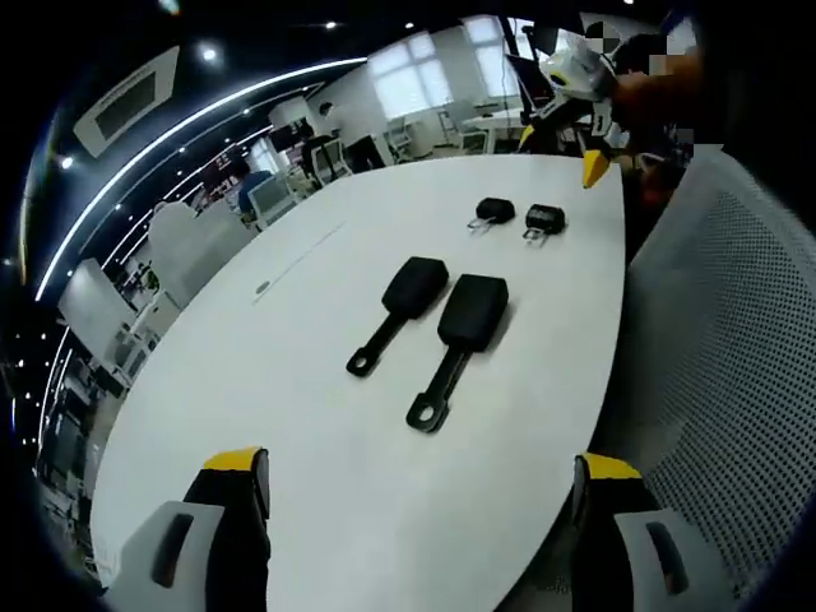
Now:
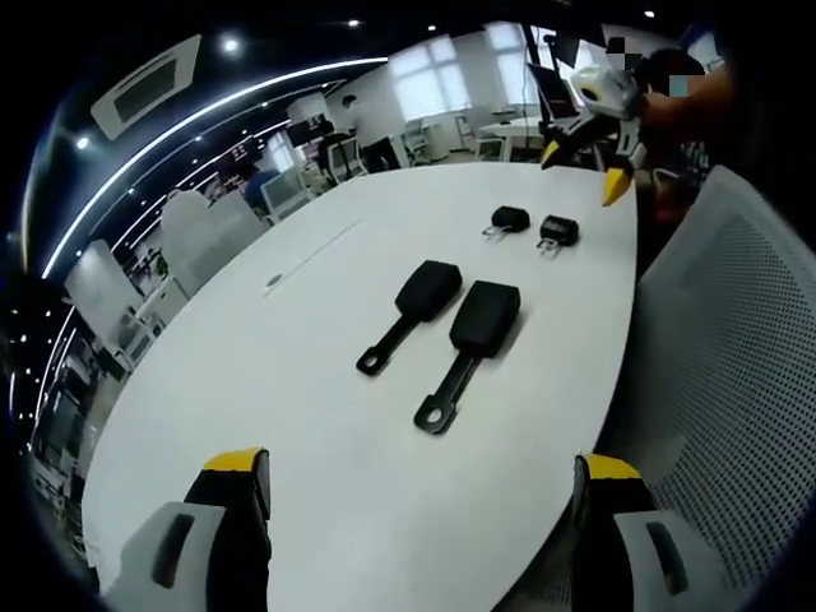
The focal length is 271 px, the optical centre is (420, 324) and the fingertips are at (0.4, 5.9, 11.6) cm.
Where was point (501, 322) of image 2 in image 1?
[490, 315]
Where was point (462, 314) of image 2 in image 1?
[449, 309]
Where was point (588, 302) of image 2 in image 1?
[577, 290]
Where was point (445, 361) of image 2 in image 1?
[435, 358]
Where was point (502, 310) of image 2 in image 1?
[491, 303]
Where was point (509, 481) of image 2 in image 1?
[505, 477]
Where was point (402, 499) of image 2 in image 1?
[398, 500]
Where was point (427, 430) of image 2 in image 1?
[420, 428]
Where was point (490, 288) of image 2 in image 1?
[477, 281]
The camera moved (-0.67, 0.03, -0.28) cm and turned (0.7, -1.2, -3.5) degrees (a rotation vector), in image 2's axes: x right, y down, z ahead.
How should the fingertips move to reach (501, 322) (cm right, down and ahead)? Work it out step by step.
Match in image 1: (490, 315)
Lens distortion: small
Corrected for the turn = (490, 315) rotated by (-0.7, 1.2, 3.5) degrees = (496, 323)
Parallax in x = 496 - 501 = -5 px, too small to triangulate
Depth ≈ 23.1 cm
Right of the camera ≈ 7.2 cm
Down from the camera ≈ -0.2 cm
Offset = (right, down, depth) - fingertips = (7.2, -0.2, 23.1) - (0.4, 5.9, 11.6) = (6.8, -6.1, 11.5) cm
Between the fingers? no
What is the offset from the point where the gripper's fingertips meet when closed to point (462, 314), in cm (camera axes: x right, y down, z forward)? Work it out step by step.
Match in image 1: (449, 309)
Lens distortion: small
Corrected for the turn = (449, 309) rotated by (-0.7, 1.2, 3.5) degrees = (455, 314)
Parallax in x = 455 - 462 = -7 px, too small to triangulate
Depth ≈ 24.8 cm
Right of the camera = (x - centre x) * depth / focal length = (462 - 420) * 24.8 / 271 = 3.8 cm
Down from the camera = (y - centre y) * depth / focal length = (314 - 324) * 24.8 / 271 = -0.9 cm
Offset = (right, down, depth) - fingertips = (3.8, -0.9, 24.8) - (0.4, 5.9, 11.6) = (3.4, -6.8, 13.2) cm
Between the fingers? no
